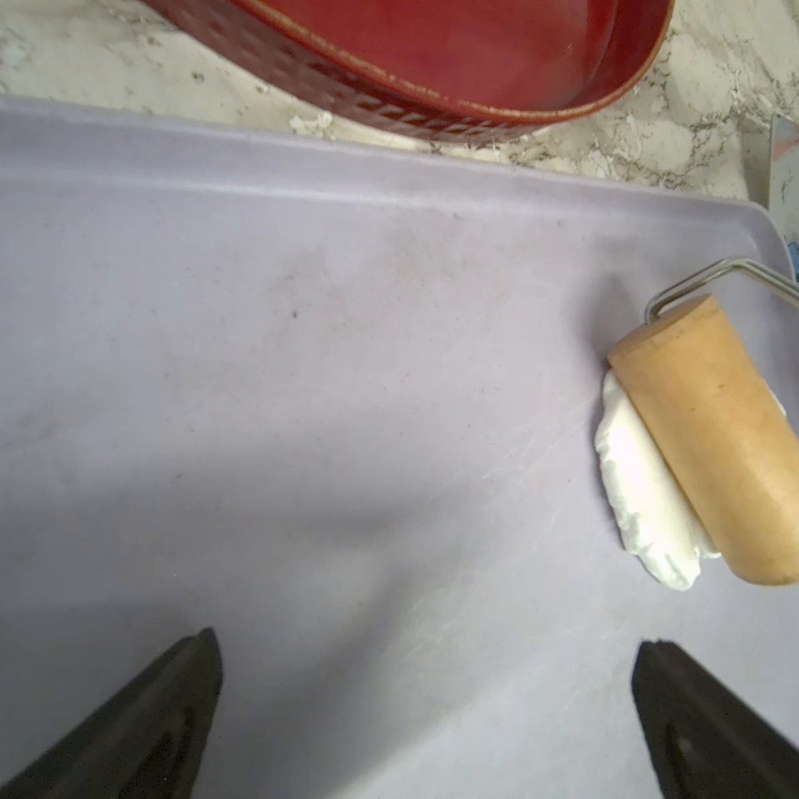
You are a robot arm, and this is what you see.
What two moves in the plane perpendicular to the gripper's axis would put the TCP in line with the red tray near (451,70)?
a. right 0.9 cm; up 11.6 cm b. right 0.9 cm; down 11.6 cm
a
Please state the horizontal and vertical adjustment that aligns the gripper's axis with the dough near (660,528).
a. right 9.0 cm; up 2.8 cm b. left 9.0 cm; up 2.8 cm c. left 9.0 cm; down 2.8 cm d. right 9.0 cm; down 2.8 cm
d
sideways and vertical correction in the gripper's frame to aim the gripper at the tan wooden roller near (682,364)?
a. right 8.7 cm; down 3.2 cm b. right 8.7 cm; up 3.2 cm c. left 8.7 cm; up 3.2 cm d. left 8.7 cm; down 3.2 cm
b
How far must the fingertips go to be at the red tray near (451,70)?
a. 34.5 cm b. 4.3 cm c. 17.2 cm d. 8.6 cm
c
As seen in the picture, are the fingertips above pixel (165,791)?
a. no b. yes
b
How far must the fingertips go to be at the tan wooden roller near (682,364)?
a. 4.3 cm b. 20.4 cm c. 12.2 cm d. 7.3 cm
c
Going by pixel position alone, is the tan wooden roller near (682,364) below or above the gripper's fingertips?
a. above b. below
a
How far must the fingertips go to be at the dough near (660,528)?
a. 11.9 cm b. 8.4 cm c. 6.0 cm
a
